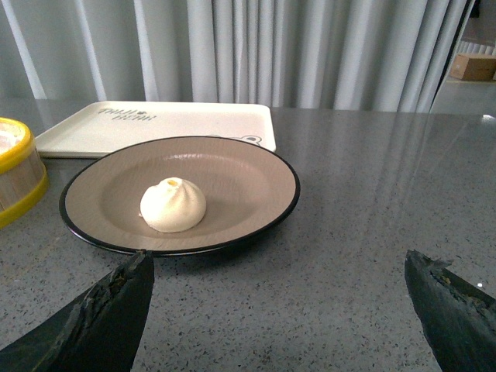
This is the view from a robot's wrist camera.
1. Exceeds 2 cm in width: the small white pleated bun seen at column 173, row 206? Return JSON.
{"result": true}
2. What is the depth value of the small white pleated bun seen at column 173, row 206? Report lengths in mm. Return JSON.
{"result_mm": 260}
